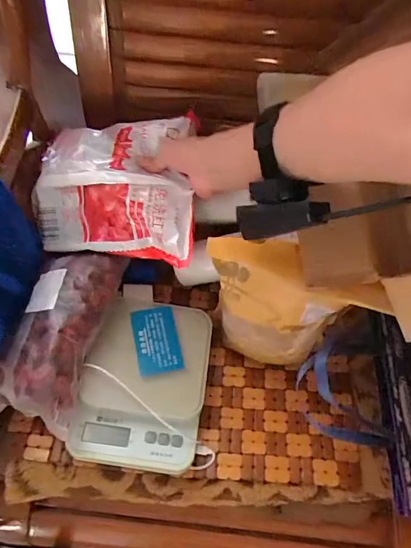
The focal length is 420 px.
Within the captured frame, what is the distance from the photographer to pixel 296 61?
0.521 metres

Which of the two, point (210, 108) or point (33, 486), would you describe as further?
point (210, 108)

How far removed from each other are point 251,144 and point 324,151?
0.075 metres

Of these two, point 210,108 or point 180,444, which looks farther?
point 210,108

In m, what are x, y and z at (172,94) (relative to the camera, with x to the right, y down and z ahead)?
(-0.044, -0.240, 0.563)

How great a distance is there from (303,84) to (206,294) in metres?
0.303

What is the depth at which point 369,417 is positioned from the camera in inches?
20.42

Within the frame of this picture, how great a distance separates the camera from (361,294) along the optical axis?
36.4 cm

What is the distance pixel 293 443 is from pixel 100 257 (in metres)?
0.326

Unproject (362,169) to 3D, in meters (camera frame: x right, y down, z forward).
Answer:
(0.105, -0.070, 0.282)

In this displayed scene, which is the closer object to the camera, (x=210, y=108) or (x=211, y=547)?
(x=211, y=547)

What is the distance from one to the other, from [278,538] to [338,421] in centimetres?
15.4

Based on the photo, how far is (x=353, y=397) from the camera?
532mm

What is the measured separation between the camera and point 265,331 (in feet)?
1.599

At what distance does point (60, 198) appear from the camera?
519 mm

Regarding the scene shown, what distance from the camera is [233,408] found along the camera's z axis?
527 millimetres

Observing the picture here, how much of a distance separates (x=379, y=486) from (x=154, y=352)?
300mm

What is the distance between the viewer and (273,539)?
1.638 feet

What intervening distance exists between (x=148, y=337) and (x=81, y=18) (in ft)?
1.272

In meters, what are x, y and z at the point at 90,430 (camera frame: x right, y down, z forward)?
(-0.129, 0.176, 0.474)

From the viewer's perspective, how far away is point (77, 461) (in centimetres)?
47.2
